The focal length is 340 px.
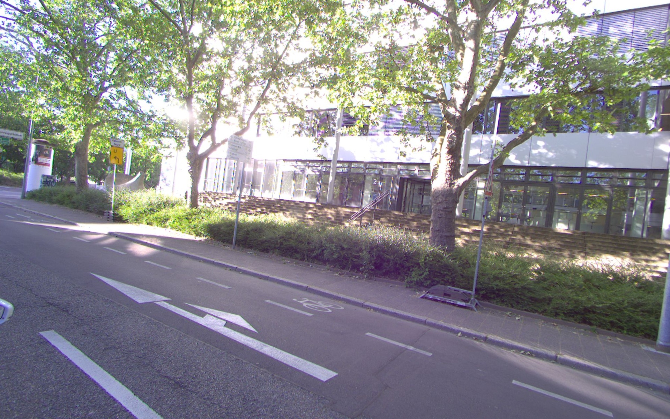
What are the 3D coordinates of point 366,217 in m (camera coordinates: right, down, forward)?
(1.58, -0.07, 17.76)

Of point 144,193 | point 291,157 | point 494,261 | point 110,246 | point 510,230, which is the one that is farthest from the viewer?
point 291,157

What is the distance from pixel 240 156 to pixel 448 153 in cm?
639

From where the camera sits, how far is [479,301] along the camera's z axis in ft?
24.6

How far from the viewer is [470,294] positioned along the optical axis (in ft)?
24.4

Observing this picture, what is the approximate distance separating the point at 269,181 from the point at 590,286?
35.3 m

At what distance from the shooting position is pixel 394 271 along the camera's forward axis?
28.7 ft

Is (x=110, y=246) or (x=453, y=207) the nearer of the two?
(x=453, y=207)

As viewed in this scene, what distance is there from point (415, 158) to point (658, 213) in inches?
494

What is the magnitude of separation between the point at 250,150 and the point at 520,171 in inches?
755

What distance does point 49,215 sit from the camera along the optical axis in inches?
603

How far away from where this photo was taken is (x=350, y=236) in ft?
33.0

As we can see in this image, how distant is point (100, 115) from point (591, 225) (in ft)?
98.0

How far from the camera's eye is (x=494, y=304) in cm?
731

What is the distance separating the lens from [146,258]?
331 inches

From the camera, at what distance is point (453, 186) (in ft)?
28.1

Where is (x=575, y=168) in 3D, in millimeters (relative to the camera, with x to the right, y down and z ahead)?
(12203, -2469, 17595)

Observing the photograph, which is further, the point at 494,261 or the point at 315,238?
the point at 315,238

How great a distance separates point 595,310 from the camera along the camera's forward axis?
21.6 feet

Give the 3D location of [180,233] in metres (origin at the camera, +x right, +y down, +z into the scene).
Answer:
(-5.96, 0.54, 13.16)

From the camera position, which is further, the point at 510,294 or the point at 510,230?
the point at 510,230

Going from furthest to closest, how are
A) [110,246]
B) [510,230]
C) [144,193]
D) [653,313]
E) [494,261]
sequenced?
1. [144,193]
2. [510,230]
3. [110,246]
4. [494,261]
5. [653,313]

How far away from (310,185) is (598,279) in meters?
24.8
